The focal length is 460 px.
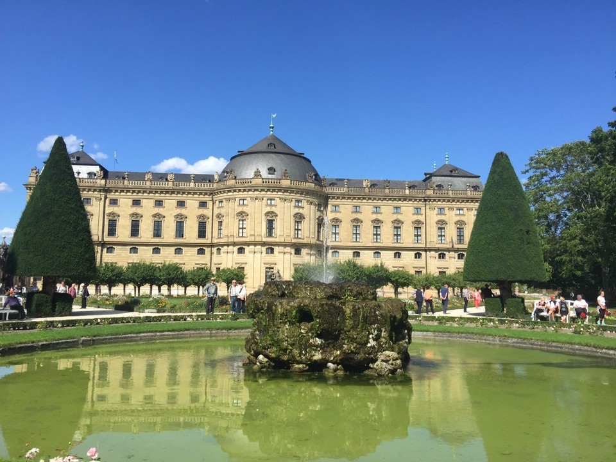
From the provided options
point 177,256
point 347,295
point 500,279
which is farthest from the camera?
point 177,256

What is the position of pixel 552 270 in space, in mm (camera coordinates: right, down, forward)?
(24089, 3883, 45656)

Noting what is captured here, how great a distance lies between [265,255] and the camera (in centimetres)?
5197

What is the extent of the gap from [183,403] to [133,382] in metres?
2.28

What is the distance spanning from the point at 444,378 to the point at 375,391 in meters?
2.17

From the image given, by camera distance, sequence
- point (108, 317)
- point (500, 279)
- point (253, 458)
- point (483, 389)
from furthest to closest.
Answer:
1. point (500, 279)
2. point (108, 317)
3. point (483, 389)
4. point (253, 458)

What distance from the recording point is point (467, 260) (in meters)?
27.7

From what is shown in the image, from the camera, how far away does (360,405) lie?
852 cm

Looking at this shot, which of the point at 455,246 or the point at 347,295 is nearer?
the point at 347,295

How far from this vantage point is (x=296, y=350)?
1116 centimetres

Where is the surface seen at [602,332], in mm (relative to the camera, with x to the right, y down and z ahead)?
(11454, 3959, 18062)

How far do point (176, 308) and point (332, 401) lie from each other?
22.4 metres

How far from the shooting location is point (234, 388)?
9664 millimetres

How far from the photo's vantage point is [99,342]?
51.4ft

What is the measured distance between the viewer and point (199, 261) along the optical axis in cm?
5619

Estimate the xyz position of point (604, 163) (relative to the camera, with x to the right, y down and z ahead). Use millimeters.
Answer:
(20549, -4687, 32125)

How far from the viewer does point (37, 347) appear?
14008 millimetres

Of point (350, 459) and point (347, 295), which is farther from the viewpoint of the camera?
point (347, 295)

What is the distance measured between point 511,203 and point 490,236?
7.38ft

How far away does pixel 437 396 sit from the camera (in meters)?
9.23

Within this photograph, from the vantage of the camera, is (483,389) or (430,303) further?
(430,303)

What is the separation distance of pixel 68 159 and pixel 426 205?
44299 millimetres

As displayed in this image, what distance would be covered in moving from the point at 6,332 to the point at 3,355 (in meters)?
4.00
